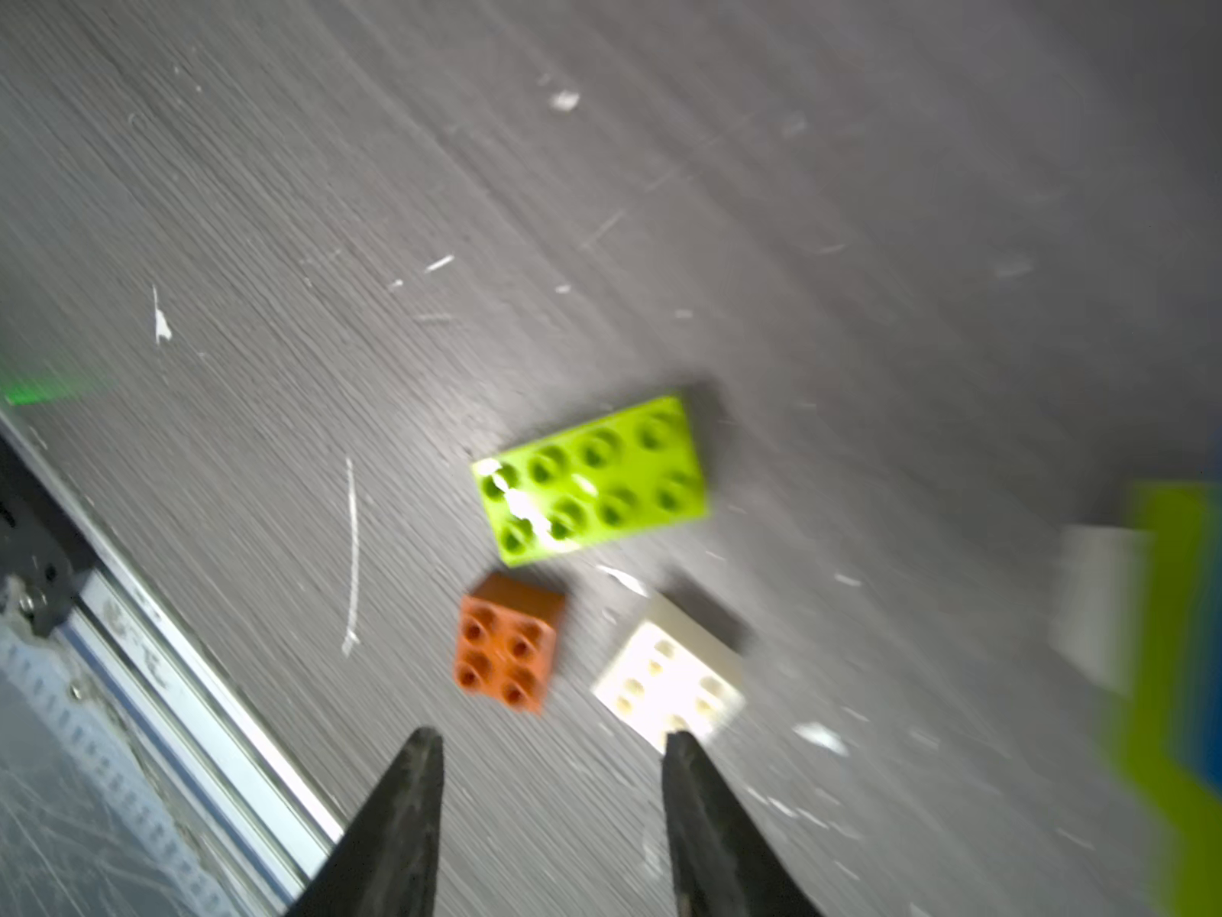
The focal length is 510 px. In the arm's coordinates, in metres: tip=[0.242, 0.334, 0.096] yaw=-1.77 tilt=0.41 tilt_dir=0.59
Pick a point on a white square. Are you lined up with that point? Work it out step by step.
White square: at (671, 682)
Where the gripper would land: (656, 611)
Offset right in the image: about 0.006 m
Offset up in the image: about -0.017 m
Image right, in the arm's axes = (cos(yaw), sin(yaw)) = (cos(-1.77), sin(-1.77)) = (-0.198, -0.980)
Image up, in the arm's axes = (-sin(yaw), cos(yaw)) = (0.980, -0.198)
Move = offset right * image right + offset up * image up = 0.006 * (-0.198, -0.980) + (-0.017) * (0.980, -0.198) = (-0.018, -0.003) m
Target = tip + move = (0.242, 0.334) + (-0.018, -0.003) = (0.224, 0.331) m
Length of the move = sqrt((-0.018)^2 + (-0.003)^2) = 0.018 m
Lined up (within 0.02 m)? 0.018 < 0.02, so yes
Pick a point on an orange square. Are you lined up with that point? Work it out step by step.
Orange square: at (510, 654)
Where the gripper would land: (656, 611)
Offset right in the image: about -0.044 m
Offset up in the image: about -0.016 m
Image right, in the arm's axes = (cos(yaw), sin(yaw)) = (cos(-1.77), sin(-1.77)) = (-0.198, -0.980)
Image up, in the arm's axes = (-sin(yaw), cos(yaw)) = (0.980, -0.198)
Move = offset right * image right + offset up * image up = -0.044 * (-0.198, -0.980) + (-0.016) * (0.980, -0.198) = (-0.007, 0.046) m
Target = tip + move = (0.242, 0.334) + (-0.007, 0.046) = (0.235, 0.380) m
Length of the move = sqrt((-0.007)^2 + 0.046^2) = 0.047 m
Lined up (within 0.02 m)? 0.047 >= 0.02, so no
